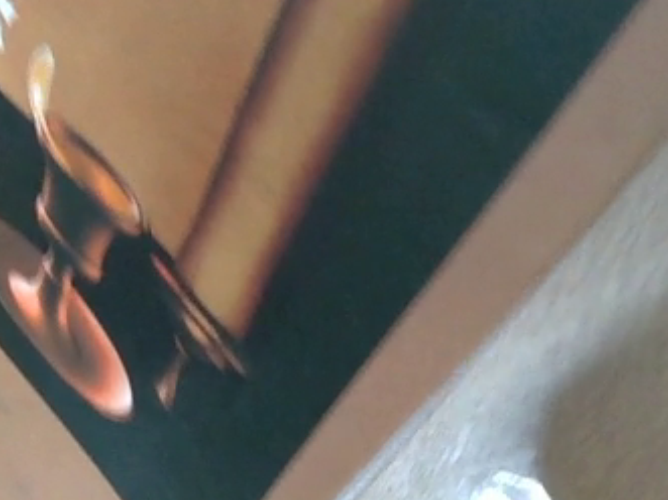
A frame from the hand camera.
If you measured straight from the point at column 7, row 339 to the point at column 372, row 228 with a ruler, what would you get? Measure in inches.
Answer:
3.0 in
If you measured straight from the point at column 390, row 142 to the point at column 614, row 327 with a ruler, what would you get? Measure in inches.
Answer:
1.3 in
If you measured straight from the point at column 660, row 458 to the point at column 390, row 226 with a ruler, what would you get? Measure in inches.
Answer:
1.6 in
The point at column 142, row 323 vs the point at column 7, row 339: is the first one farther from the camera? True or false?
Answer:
false
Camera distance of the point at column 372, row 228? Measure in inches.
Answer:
3.1 in
